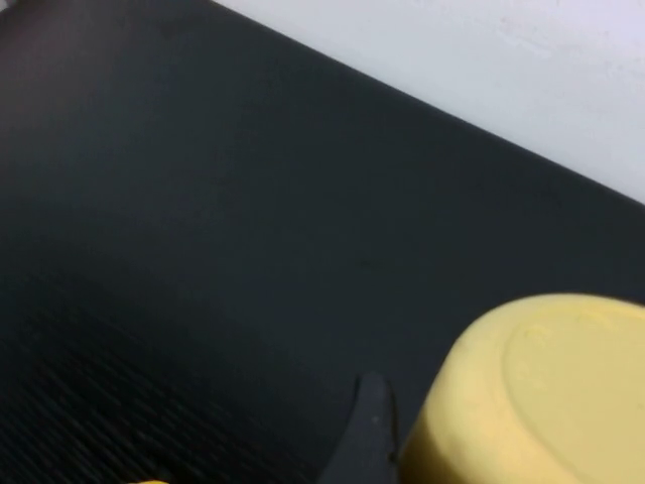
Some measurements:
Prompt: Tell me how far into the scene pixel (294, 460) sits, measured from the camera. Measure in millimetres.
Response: Looks like 278 millimetres.

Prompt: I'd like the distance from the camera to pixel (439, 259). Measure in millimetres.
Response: Depth: 334 millimetres.

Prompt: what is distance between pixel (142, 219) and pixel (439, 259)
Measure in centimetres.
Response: roughly 16.8 centimetres

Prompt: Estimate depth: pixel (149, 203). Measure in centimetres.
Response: Around 35.1 centimetres.

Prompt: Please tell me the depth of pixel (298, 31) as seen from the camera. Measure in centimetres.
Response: 42.5 centimetres from the camera.

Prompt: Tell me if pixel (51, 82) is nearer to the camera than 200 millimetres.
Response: no

